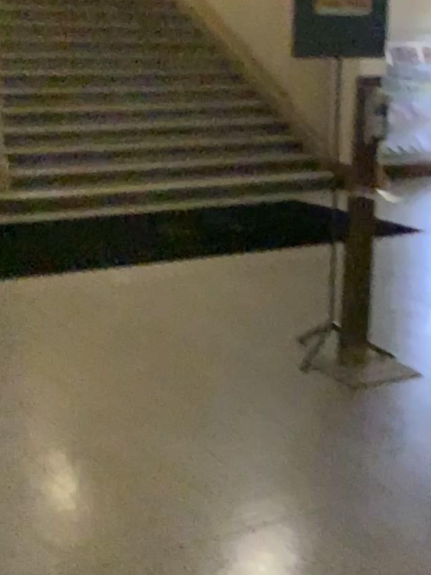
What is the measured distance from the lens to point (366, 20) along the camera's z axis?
4.98 meters

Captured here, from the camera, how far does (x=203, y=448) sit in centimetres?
416

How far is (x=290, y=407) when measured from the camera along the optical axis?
181 inches

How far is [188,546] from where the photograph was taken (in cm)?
336

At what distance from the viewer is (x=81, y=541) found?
339cm

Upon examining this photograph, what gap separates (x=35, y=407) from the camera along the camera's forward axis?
4606 mm
